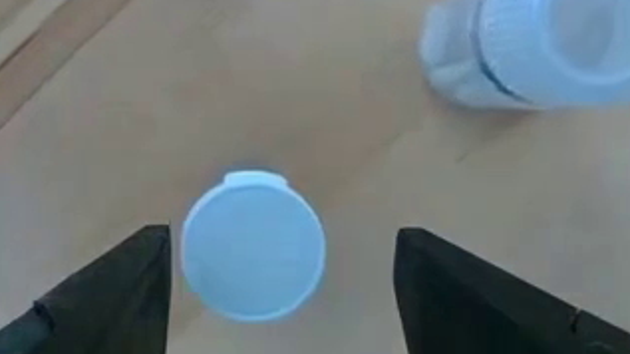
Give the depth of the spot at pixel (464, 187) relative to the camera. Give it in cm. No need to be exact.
19 centimetres, roughly.
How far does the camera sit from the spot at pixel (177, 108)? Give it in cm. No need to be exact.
Roughly 18 centimetres from the viewpoint.
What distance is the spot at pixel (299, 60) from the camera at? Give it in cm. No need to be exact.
Depth: 18 centimetres.
